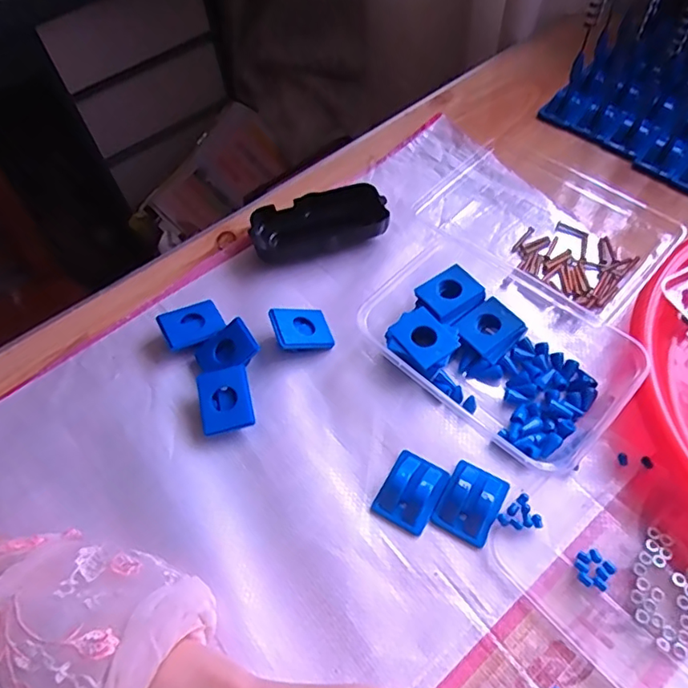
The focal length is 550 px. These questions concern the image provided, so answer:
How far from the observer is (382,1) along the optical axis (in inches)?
32.43

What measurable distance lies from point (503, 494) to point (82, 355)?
32.0 centimetres

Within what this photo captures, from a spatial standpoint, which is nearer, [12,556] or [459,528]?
[12,556]

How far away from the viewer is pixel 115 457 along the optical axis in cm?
36.3

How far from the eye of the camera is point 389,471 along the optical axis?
348mm

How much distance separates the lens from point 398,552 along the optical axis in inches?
12.65

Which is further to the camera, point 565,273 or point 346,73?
point 346,73

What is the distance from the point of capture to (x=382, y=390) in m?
0.385

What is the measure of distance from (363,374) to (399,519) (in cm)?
10.7

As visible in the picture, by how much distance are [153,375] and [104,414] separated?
42mm

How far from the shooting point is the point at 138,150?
116.5 cm

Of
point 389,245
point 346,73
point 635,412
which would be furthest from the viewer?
point 346,73

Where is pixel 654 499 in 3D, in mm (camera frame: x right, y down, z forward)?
(186, 94, 327)

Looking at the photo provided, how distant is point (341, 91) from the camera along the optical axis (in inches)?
45.14

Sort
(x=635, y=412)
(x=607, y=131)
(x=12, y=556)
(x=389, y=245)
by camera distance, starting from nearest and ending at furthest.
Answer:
(x=12, y=556)
(x=635, y=412)
(x=389, y=245)
(x=607, y=131)

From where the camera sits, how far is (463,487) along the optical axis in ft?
1.090

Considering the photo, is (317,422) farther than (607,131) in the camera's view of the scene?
No

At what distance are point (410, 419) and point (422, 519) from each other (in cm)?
6.8

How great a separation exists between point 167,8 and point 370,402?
983 millimetres

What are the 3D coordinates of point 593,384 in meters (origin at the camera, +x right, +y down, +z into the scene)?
(0.168, 0.027, 0.368)

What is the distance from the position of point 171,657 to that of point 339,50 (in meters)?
1.127

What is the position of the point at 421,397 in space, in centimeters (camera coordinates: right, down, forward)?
(5.4, 3.7, 38.0)

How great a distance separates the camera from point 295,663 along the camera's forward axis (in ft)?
0.971
